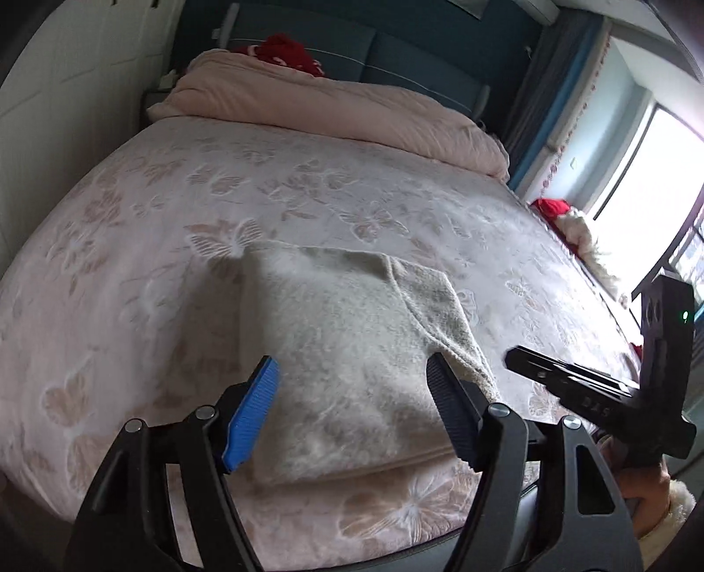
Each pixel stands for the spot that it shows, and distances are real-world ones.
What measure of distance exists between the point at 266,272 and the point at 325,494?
223 mm

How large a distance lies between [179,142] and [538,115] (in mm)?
2263

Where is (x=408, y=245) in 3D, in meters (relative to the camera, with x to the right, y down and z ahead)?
(0.108, -0.079, 0.487)

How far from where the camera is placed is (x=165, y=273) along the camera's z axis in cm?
27.9

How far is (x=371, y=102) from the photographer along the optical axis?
89.3cm

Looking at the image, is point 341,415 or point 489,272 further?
point 489,272

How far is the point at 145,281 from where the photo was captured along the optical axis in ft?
0.85

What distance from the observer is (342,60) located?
1.23 m

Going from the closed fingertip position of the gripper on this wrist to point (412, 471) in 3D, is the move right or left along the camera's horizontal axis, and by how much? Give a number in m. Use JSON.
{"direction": "right", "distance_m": 0.063}

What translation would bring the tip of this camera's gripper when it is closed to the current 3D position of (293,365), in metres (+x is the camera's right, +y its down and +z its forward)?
(-0.044, 0.026, 0.073)

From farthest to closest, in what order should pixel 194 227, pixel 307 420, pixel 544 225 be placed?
pixel 544 225 → pixel 194 227 → pixel 307 420

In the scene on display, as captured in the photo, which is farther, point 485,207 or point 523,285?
point 485,207

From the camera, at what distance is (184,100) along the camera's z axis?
2.056 ft

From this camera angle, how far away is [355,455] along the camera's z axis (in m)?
0.17

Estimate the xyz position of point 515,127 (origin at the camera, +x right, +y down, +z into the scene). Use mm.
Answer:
(1292, -1252, 1545)

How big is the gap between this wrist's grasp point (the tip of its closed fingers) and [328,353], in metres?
0.09

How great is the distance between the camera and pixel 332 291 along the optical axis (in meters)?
0.27

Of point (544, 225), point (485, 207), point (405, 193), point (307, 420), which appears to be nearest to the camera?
point (307, 420)

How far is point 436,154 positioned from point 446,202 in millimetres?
541

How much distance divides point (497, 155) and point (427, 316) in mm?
1583

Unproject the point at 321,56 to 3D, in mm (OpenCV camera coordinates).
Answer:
(-171, -1405, 1184)

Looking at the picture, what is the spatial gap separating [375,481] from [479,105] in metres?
2.32

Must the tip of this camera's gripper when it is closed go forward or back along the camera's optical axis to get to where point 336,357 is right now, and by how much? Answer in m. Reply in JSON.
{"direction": "forward", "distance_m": 0.089}

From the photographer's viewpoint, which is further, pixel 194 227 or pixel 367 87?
pixel 367 87

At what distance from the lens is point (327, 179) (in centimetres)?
57.9

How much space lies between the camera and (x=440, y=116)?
1.18 metres

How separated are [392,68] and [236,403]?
1.95 meters
